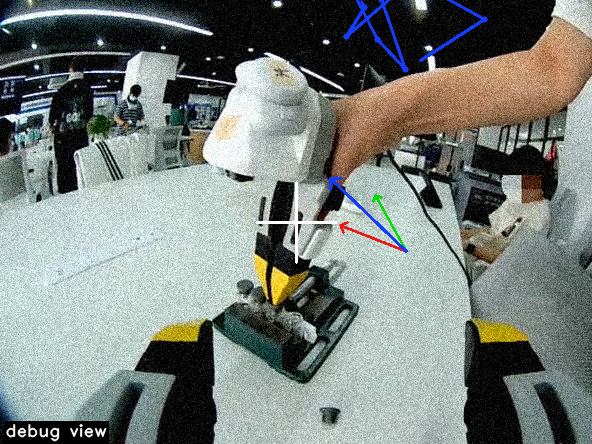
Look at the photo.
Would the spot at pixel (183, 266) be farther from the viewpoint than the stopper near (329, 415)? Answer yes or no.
yes
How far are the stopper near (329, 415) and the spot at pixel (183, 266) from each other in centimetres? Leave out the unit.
31.4
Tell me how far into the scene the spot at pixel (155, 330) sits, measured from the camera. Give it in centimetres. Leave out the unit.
24.1
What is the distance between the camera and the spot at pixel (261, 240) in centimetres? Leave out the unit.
21.4
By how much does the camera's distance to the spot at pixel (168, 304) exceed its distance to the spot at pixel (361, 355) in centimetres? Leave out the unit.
4.6
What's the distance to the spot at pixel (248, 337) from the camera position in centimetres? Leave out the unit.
22.8
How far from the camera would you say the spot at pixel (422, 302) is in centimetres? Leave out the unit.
32.9
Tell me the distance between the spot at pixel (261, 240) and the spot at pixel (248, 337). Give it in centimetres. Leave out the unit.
10.4
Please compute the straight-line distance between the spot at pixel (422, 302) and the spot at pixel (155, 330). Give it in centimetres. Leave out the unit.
37.5
